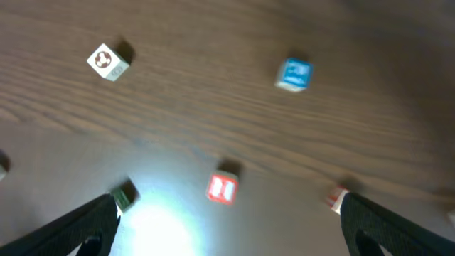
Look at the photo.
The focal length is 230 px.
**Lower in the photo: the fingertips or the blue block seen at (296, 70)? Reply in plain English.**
In the photo, the fingertips appear lower than the blue block seen at (296, 70).

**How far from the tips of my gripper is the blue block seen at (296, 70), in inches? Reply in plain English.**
Straight-line range from the fingertips to the blue block seen at (296, 70): 9 in.

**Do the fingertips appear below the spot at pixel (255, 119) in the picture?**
Yes.

